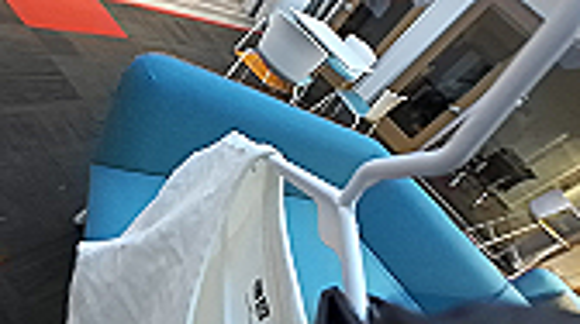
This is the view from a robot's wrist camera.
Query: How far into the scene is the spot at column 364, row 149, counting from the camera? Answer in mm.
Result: 1461 mm
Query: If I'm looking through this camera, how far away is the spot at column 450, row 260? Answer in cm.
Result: 129 cm
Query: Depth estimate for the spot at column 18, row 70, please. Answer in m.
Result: 1.62 m
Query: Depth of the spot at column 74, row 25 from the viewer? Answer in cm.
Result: 210 cm
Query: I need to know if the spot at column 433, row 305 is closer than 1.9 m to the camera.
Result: yes
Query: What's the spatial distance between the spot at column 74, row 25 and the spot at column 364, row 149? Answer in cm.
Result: 213 cm
